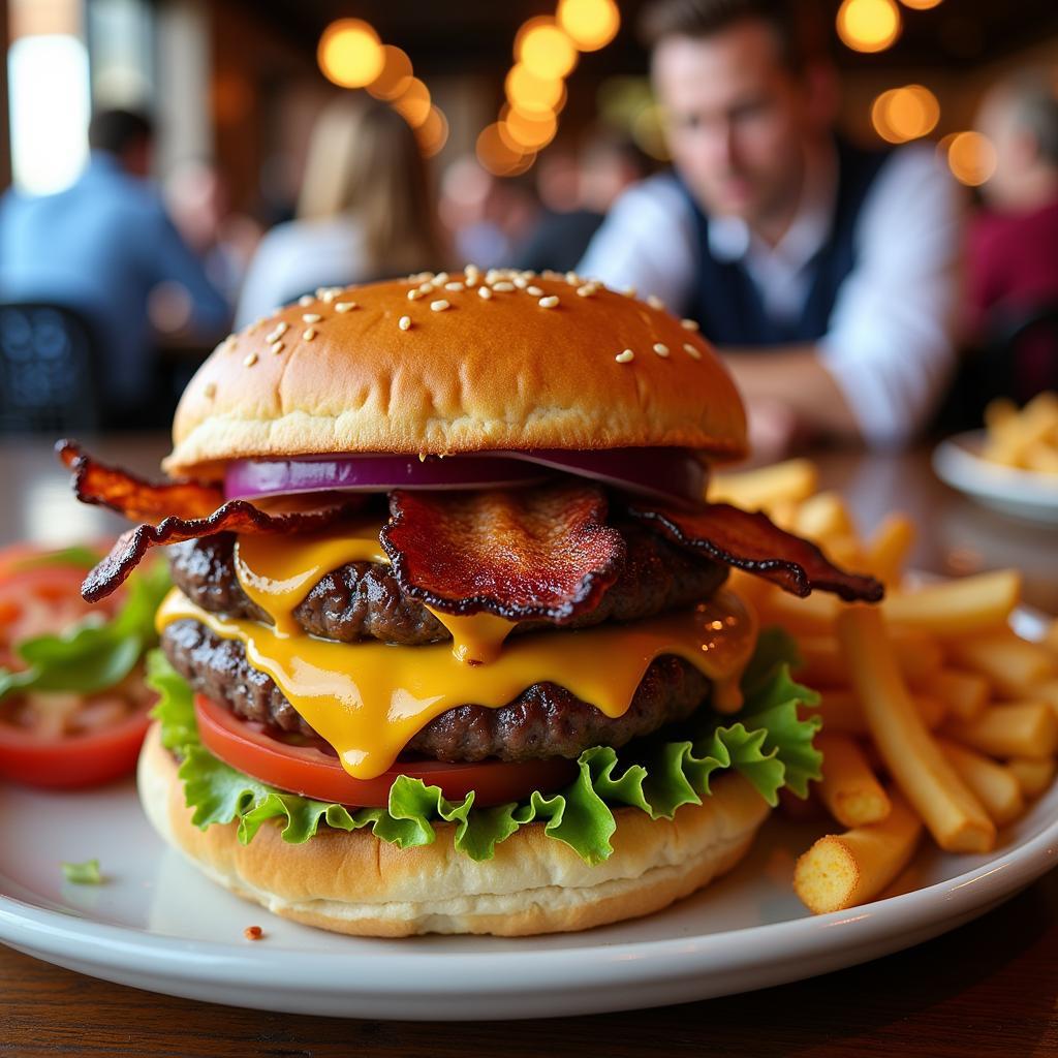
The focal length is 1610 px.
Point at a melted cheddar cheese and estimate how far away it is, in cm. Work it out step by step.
Position in the image: (441, 681)
Edge pixels: (158, 626), (750, 652)
Span in the image = sqrt((750 - 158)**2 + (652 - 626)**2) = 593 px
True span ~ 11.5 cm
Depth = focal length * true span / span in the image = 1610 * 11.5 / 593 = 31.2 cm
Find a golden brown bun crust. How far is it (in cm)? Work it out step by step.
Position in the image: (456, 880)
Edge pixels: (151, 821), (736, 864)
Span in the image = sqrt((736 - 151)**2 + (864 - 821)**2) = 587 px
True span ~ 11.0 cm
Depth = focal length * true span / span in the image = 1610 * 11.0 / 587 = 30.2 cm
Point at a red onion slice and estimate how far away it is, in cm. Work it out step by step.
Position in the image: (470, 474)
Edge pixels: (224, 478), (703, 470)
Span in the image = sqrt((703 - 224)**2 + (478 - 470)**2) = 479 px
True span ~ 9.8 cm
Depth = focal length * true span / span in the image = 1610 * 9.8 / 479 = 32.9 cm
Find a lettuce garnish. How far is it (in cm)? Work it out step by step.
Position in the image: (560, 813)
Edge pixels: (189, 798), (819, 755)
Span in the image = sqrt((819 - 189)**2 + (798 - 755)**2) = 631 px
True span ~ 12.4 cm
Depth = focal length * true span / span in the image = 1610 * 12.4 / 631 = 31.6 cm
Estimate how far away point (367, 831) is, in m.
0.31
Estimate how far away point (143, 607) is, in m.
0.41
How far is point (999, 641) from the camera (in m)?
0.39
